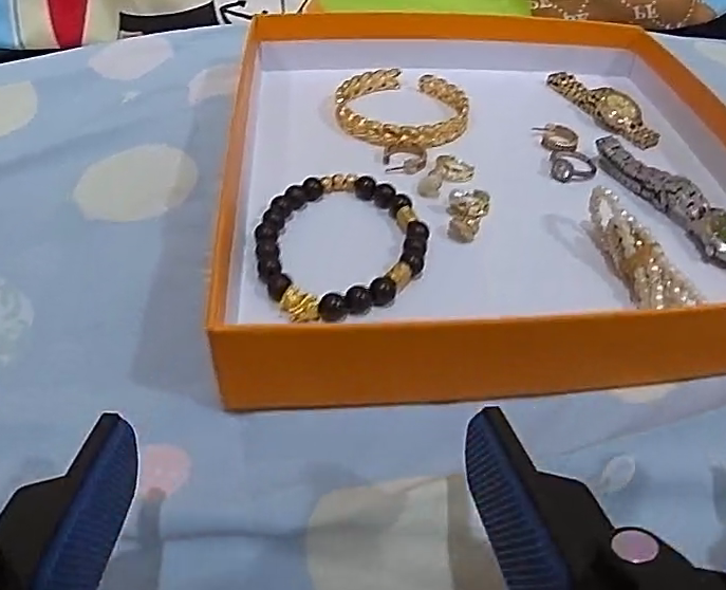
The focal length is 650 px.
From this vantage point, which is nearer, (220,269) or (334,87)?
(220,269)

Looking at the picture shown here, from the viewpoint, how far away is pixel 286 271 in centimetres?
20.7

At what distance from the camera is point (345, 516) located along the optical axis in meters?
0.149

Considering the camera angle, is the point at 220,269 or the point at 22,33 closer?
the point at 220,269

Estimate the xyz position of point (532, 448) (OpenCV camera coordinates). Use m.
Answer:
(0.044, 0.040, 0.160)

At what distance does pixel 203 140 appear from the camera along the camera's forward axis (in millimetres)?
262

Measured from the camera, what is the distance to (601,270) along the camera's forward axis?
212mm

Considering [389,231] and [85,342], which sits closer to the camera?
[85,342]

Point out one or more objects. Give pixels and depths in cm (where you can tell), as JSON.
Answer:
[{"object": "gold watch", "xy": [605, 108], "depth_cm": 28.4}, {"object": "silver watch", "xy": [684, 203], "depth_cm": 23.1}, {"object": "pearl bracelet", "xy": [641, 251]}, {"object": "orange box", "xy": [531, 351], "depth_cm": 16.3}, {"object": "black bead bracelet", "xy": [340, 245]}, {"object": "gold chain bracelet", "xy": [404, 118]}]

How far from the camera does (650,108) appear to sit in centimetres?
29.5

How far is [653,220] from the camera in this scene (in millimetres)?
233

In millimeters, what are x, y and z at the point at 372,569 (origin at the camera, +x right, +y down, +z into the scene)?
(3, 63, 140)

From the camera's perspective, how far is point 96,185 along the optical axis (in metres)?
0.237

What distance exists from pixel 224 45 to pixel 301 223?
0.160 metres

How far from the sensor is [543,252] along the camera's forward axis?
21.9 centimetres

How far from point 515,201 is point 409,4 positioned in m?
0.233

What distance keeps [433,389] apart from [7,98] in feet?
0.868

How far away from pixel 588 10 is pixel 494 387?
0.341 m
